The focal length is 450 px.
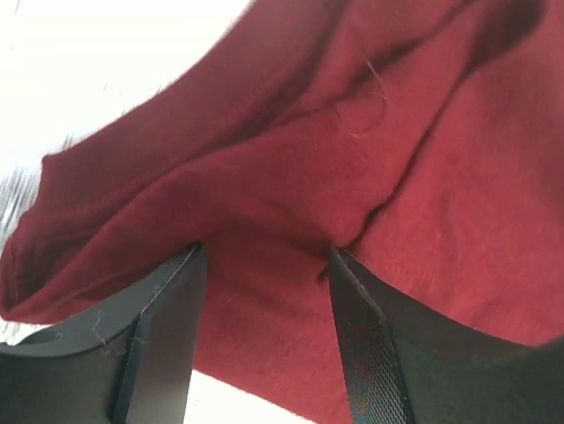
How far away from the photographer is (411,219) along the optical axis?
150 millimetres

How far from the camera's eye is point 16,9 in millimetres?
104

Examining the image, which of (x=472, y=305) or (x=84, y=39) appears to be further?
(x=472, y=305)

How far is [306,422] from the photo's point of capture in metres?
0.208

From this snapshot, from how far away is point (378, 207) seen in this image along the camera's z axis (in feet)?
0.481

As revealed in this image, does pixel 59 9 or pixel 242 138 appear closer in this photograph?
pixel 59 9

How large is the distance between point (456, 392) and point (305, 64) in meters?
0.095

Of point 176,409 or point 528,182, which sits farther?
point 528,182

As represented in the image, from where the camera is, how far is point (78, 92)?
0.117 m

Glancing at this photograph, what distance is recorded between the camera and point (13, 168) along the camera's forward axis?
0.123m

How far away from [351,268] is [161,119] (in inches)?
2.62

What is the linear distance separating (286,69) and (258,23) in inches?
0.57

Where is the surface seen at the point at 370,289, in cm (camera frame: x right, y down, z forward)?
(2.0, 1.8, 10.3)

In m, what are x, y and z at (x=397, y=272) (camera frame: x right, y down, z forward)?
(0.041, 0.021, 0.159)

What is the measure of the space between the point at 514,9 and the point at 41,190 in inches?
5.66

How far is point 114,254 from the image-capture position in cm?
13.2

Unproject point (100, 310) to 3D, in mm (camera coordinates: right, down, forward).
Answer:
(-37, 20, 88)

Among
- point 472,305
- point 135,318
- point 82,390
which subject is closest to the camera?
point 82,390

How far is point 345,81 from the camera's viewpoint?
0.411 ft

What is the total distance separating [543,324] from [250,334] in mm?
123

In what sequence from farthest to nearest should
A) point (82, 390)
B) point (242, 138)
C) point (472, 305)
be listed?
point (472, 305) > point (242, 138) > point (82, 390)

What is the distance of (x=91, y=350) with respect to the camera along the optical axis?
60 mm

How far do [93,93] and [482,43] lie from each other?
111 mm
